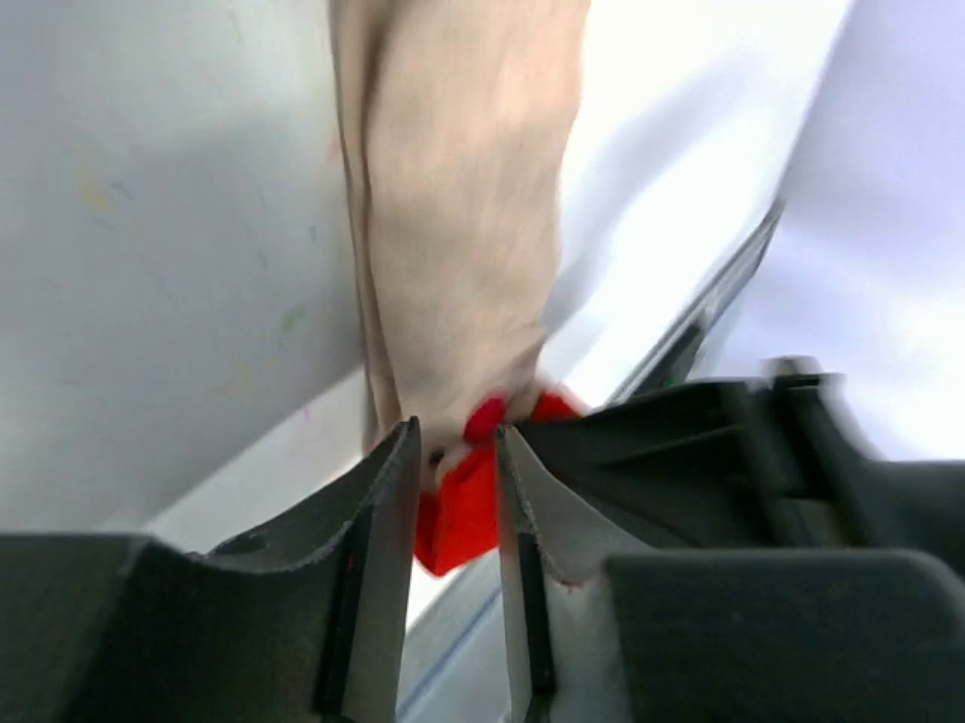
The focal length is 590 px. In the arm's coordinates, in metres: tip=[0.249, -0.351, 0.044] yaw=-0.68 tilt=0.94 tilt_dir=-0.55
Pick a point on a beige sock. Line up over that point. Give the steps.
Beige sock: at (463, 98)
Spot straight below the gripper: (358, 375)
Gap right in the picture ≈ 0.032 m
Gap up in the picture ≈ 0.068 m
Picture right, in the arm's axes = (cos(yaw), sin(yaw)) = (cos(-0.68), sin(-0.68)) = (0.778, -0.629)
Picture up, in the arm's axes = (-sin(yaw), cos(yaw)) = (0.629, 0.778)
Move = gap right × picture right + gap up × picture up = 0.032 × (0.778, -0.629) + 0.068 × (0.629, 0.778) = (0.068, 0.033) m
Goal = tip + move = (0.249, -0.351) + (0.068, 0.033) = (0.317, -0.318) m
Length of the move = √(0.068² + 0.033²) = 0.076 m
Lined up before the move (within 0.02 m)? 0.076 ≥ 0.02, so no
